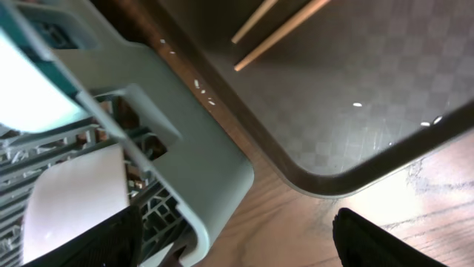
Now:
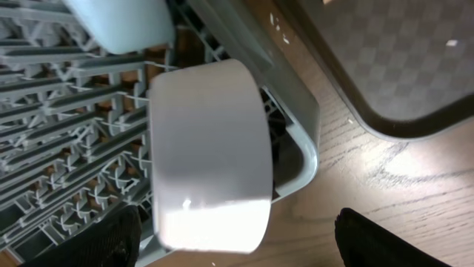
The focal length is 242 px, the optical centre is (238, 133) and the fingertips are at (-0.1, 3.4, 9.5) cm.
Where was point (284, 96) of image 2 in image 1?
[177, 176]
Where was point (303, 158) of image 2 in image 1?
[195, 234]
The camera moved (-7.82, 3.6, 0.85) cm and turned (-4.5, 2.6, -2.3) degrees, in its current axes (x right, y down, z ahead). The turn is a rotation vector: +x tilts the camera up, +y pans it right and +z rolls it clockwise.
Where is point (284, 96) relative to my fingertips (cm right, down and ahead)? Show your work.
Same point in image 1: (177, 176)
Lens distortion: small
Corrected for the turn = (177, 176) rotated by (4.5, -2.6, 2.3) degrees = (165, 154)
Disparity in x = 165 - 284 = -119 px
Pixels from centre = 165 - 238 = -73 px
Depth = (focal length · move right - pixels from centre · move ahead) / disparity = (242 · (-7.82) - (-73) · 0.85) / (-119) = (-1892.44 - (-62.05)) / (-119) = -1830.39 / (-119) = 15.4 cm
Right of the camera = (x - centre x) · depth / focal length = (284 - 238) · 15.4 / 242 = 2.9 cm
Down from the camera = (y - centre y) · depth / focal length = (96 - 133) · 15.4 / 242 = -2.4 cm
Offset = (right, down, depth) - fingertips = (2.9, -2.4, 15.4) - (-0.1, 3.4, 9.5) = (3.0, -5.8, 5.9) cm
Would closing now pinch that exact spot? no
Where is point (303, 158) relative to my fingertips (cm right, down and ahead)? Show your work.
Same point in image 1: (195, 234)
Lens distortion: small
Corrected for the turn = (195, 234) rotated by (4.5, -2.6, 2.3) degrees = (181, 211)
Disparity in x = 181 - 303 = -122 px
Pixels from centre = 181 - 238 = -57 px
Depth = (focal length · move right - pixels from centre · move ahead) / disparity = (242 · (-7.82) - (-57) · 0.85) / (-122) = (-1892.44 - (-48.45)) / (-122) = -1843.99 / (-122) = 15.1 cm
Right of the camera = (x - centre x) · depth / focal length = (303 - 238) · 15.1 / 242 = 4.1 cm
Down from the camera = (y - centre y) · depth / focal length = (158 - 133) · 15.1 / 242 = 1.6 cm
Offset = (right, down, depth) - fingertips = (4.1, 1.6, 15.1) - (-0.1, 3.4, 9.5) = (4.2, -1.8, 5.6) cm
Would closing now pinch that exact spot? no
